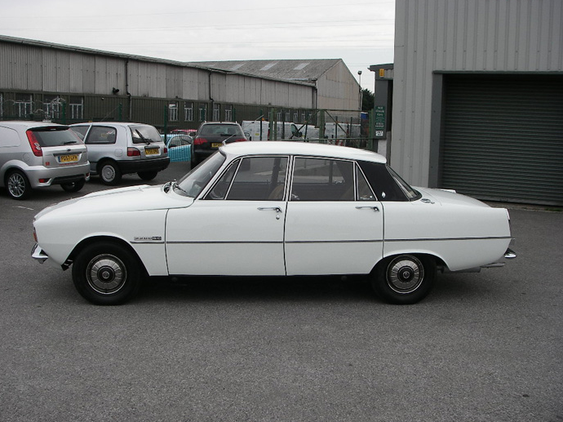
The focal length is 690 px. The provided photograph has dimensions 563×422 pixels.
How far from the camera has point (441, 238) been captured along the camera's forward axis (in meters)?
6.32

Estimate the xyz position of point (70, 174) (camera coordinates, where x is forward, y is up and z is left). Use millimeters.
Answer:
(14028, 748, 4298)

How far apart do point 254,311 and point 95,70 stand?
107 ft

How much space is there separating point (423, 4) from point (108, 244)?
31.1ft

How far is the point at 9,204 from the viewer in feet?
42.7

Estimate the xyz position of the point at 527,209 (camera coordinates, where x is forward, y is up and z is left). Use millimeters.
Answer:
(13300, 32, -4745)

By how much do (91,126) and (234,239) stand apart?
1199 cm

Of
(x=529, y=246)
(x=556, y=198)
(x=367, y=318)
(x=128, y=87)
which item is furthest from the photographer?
(x=128, y=87)

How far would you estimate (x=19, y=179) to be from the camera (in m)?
13.6

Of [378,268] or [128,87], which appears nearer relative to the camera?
[378,268]

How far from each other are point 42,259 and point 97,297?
62 cm

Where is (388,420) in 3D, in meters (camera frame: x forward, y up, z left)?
(4.01, -1.22, -0.62)

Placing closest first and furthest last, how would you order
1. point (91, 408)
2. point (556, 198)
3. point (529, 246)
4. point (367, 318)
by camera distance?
point (91, 408)
point (367, 318)
point (529, 246)
point (556, 198)

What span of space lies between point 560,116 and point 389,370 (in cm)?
1011

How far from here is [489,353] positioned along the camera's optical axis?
17.0 feet

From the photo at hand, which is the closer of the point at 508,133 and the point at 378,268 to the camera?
the point at 378,268

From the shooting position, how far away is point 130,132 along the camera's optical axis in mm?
16942

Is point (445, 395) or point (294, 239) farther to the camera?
point (294, 239)

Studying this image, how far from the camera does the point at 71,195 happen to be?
14739mm

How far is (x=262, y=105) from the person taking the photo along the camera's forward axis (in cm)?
5139

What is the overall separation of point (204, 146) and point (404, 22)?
8957 mm

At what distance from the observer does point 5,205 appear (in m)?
12.9

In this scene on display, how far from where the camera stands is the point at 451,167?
14296mm
